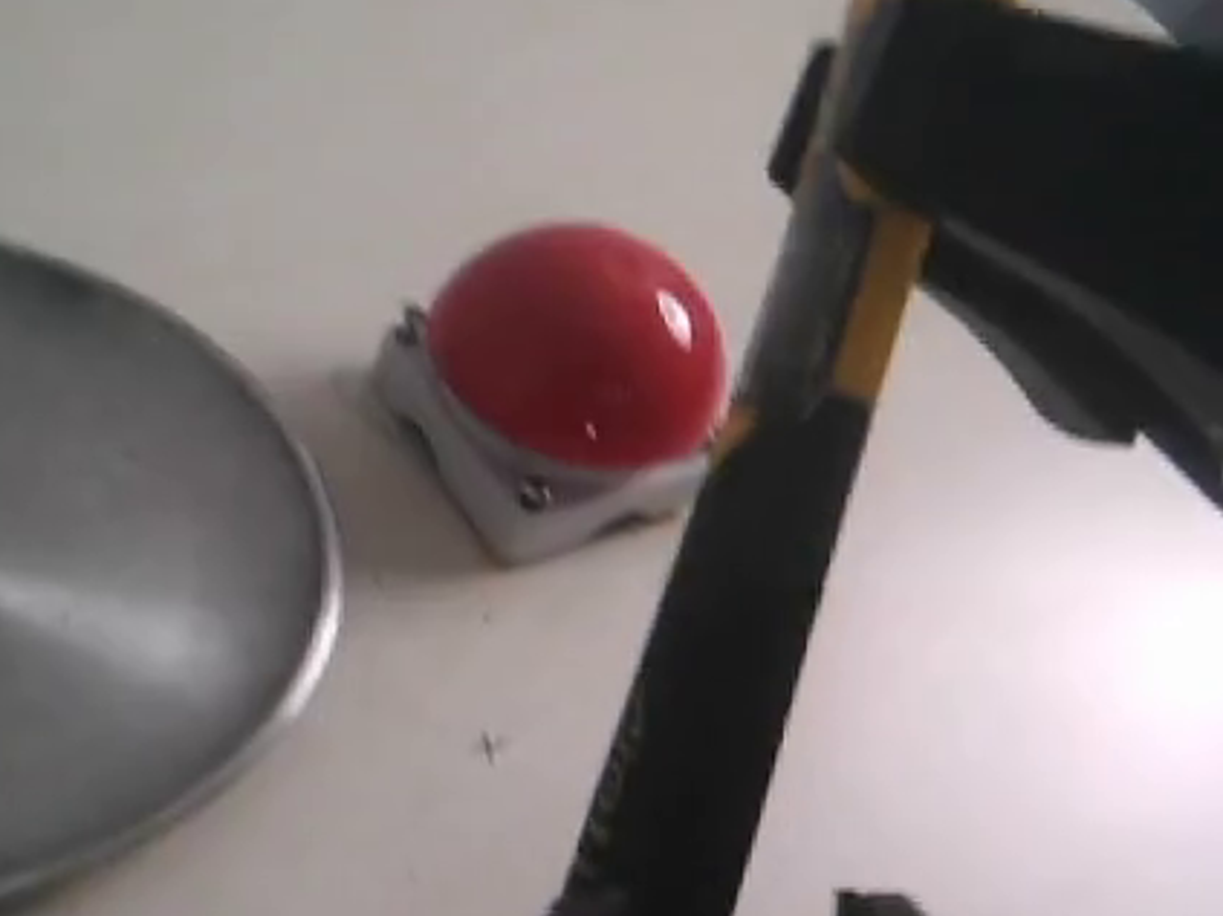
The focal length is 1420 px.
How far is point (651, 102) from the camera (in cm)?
60.5
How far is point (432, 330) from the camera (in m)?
0.407
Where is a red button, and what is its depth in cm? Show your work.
Location: (573, 339)
Endpoints: (429, 348), (721, 348)
Size in pixels = 721 − 429 = 292 px
Physical size ≈ 8.5 cm
Distance = focal length × physical size / size in pixels = 1420 × 8.5 / 292 = 41.3 cm
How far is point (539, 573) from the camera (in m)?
0.424
